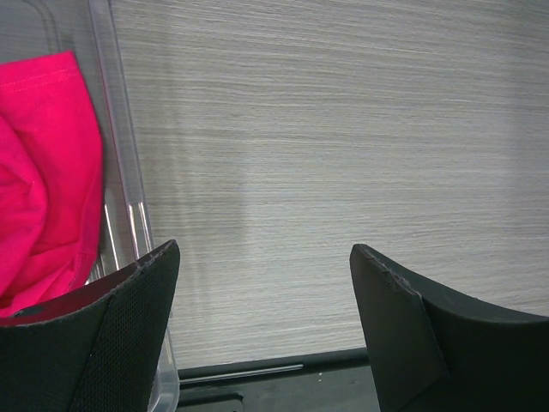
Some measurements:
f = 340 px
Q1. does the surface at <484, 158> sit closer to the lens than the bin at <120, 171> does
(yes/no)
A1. no

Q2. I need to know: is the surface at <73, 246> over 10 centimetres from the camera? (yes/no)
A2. yes

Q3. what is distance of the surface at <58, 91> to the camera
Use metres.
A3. 0.282

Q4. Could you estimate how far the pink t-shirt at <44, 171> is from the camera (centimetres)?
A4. 27.7

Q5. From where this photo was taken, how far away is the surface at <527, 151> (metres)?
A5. 0.420

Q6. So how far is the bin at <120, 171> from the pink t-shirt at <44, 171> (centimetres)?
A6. 5.8

